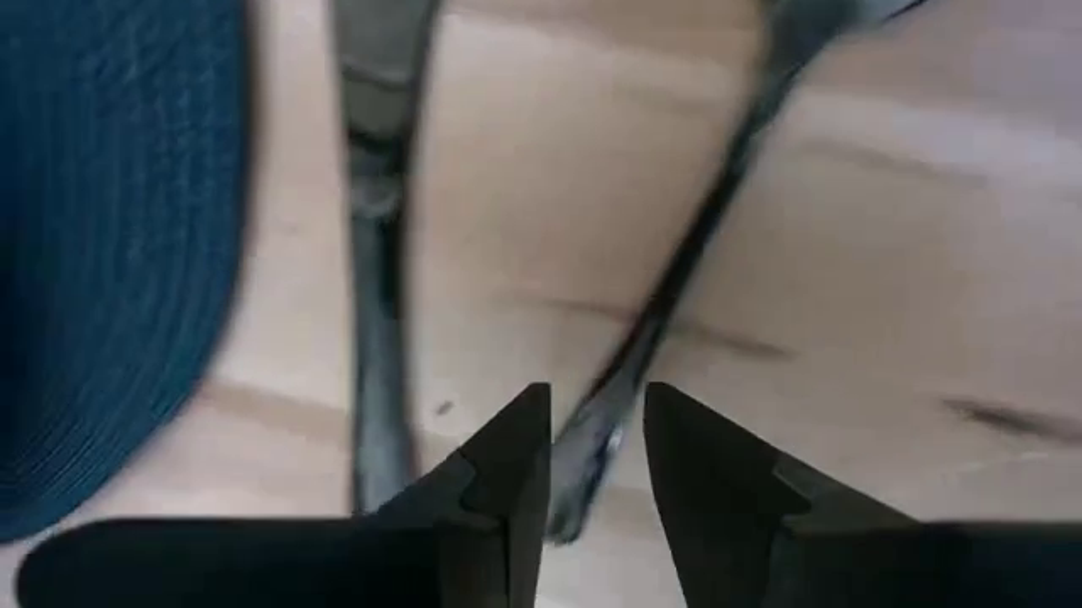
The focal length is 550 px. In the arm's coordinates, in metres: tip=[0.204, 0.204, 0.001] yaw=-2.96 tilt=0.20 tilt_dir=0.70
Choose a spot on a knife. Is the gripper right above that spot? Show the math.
Knife: at (374, 254)
Where the gripper would land: (600, 382)
Gap right in the picture: about -0.046 m
Gap up in the picture: about 0.026 m
Picture right, in the arm's axes = (cos(yaw), sin(yaw)) = (cos(-2.96), sin(-2.96)) = (-0.984, -0.181)
Picture up, in the arm's axes = (-sin(yaw), cos(yaw)) = (0.181, -0.984)
Move = gap right * picture right + gap up * picture up = -0.046 * (-0.984, -0.181) + 0.026 * (0.181, -0.984) = (0.050, -0.017) m
Target = tip + move = (0.204, 0.204) + (0.050, -0.017) = (0.254, 0.187) m
Distance to move = sqrt(0.050^2 + (-0.017)^2) = 0.053 m
Lined up (within 0.02 m)? 0.053 >= 0.02, so no
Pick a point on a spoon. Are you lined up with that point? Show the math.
Spoon: at (694, 237)
Where the gripper would land: (600, 382)
Gap right in the picture: about 0.016 m
Gap up in the picture: about 0.033 m
Picture right, in the arm's axes = (cos(yaw), sin(yaw)) = (cos(-2.96), sin(-2.96)) = (-0.984, -0.181)
Picture up, in the arm's axes = (-sin(yaw), cos(yaw)) = (0.181, -0.984)
Move = gap right * picture right + gap up * picture up = 0.016 * (-0.984, -0.181) + 0.033 * (0.181, -0.984) = (-0.010, -0.035) m
Target = tip + move = (0.204, 0.204) + (-0.010, -0.035) = (0.194, 0.169) m
Distance to move = sqrt((-0.010)^2 + (-0.035)^2) = 0.036 m
Lined up (within 0.02 m)? 0.036 >= 0.02, so no
